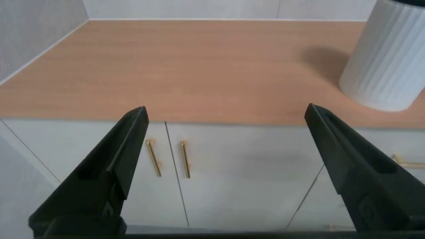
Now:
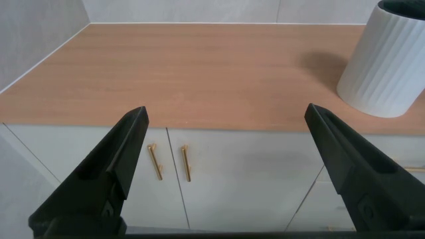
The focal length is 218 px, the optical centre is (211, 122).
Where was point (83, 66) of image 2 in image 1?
[81, 61]
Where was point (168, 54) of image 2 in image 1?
[167, 50]
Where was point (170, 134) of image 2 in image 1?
[169, 128]
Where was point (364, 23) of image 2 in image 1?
[365, 19]
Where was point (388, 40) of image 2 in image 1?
[392, 31]
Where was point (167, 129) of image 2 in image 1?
[165, 123]
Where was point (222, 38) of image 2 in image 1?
[222, 34]
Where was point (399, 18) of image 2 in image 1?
[404, 7]
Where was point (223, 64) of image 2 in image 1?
[223, 59]
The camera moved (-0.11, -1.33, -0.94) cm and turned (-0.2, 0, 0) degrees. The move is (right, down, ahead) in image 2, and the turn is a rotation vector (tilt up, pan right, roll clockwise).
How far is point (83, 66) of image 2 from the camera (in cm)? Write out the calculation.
Same point in image 1: (81, 61)
Lens distortion: small
Corrected for the turn = (81, 61) rotated by (0.2, 0, 0) degrees = (81, 60)
Parallax in y = 60 - 66 = -6 px, too small to triangulate
Estimated depth ~ 63.5 cm
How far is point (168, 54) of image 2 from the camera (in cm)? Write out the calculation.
Same point in image 1: (167, 50)
Lens distortion: small
Corrected for the turn = (167, 50) rotated by (0.2, 0, 0) degrees = (167, 49)
Parallax in y = 49 - 54 = -5 px, too small to triangulate
Estimated depth ~ 68.6 cm
